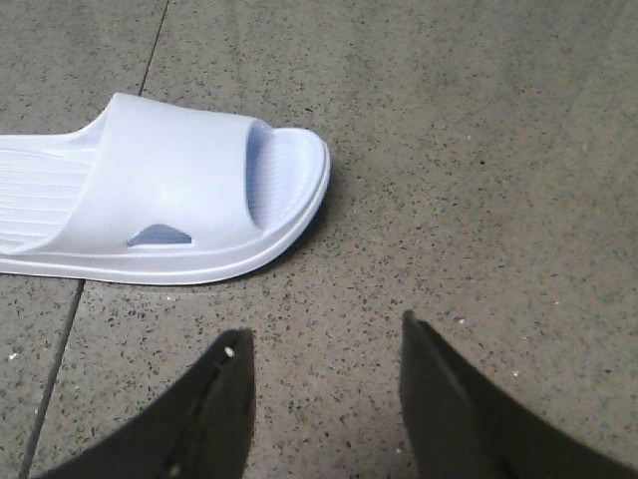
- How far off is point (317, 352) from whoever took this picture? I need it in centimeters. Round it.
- approximately 24 cm
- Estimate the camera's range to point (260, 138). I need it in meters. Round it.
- approximately 0.30 m
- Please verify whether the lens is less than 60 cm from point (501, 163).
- yes
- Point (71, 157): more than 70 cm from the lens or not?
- no
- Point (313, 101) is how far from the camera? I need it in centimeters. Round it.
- approximately 36 cm
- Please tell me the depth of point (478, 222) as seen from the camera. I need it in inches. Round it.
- approximately 12 in
